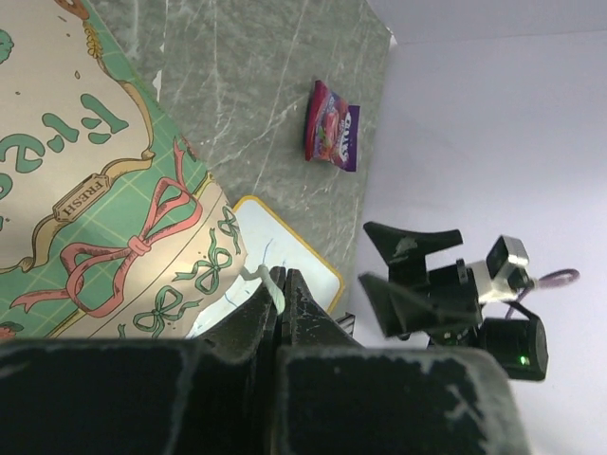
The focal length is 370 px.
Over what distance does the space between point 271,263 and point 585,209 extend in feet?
2.10

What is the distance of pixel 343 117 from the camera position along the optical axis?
715 mm

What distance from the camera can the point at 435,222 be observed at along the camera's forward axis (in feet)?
2.90

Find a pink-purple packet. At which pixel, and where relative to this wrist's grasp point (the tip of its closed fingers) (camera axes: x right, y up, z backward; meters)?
[331, 137], offset (0.052, 0.188, -0.535)

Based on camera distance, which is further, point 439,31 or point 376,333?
point 376,333

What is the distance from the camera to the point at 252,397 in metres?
0.06

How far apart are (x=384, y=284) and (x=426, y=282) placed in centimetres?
8.6

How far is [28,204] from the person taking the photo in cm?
16.1

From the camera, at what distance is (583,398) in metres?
0.74

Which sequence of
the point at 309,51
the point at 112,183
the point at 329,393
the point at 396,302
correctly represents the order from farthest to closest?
the point at 309,51 > the point at 396,302 > the point at 112,183 > the point at 329,393

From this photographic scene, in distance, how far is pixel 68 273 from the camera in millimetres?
171

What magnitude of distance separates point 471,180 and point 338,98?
1.233 ft

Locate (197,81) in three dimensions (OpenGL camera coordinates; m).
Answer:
(-0.129, 0.184, -0.456)

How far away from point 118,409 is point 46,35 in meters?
0.24

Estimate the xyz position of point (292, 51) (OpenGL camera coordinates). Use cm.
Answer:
(-1.6, 28.5, -59.0)

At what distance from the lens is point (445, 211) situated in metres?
0.87

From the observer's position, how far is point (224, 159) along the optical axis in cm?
51.7

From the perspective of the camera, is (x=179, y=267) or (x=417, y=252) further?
(x=417, y=252)
